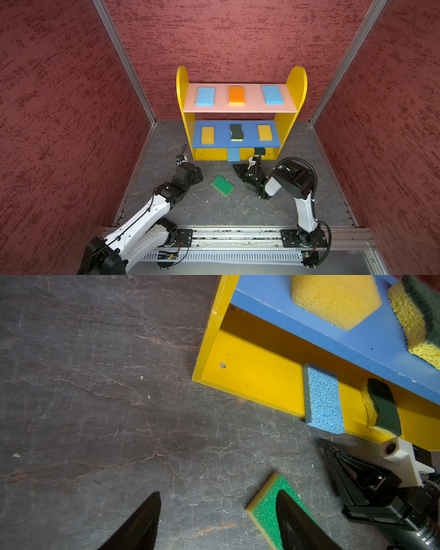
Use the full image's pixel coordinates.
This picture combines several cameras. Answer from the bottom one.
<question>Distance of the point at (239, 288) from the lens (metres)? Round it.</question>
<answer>0.12 metres.</answer>
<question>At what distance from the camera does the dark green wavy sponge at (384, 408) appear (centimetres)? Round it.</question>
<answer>32 centimetres.</answer>
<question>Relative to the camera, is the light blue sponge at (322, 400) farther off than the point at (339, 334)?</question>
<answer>Yep.</answer>
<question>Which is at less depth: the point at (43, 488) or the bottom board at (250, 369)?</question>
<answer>The point at (43, 488).</answer>
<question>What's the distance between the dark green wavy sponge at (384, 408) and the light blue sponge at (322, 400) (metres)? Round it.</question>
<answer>0.15 metres.</answer>
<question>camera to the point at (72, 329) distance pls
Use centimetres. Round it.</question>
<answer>21 centimetres.</answer>
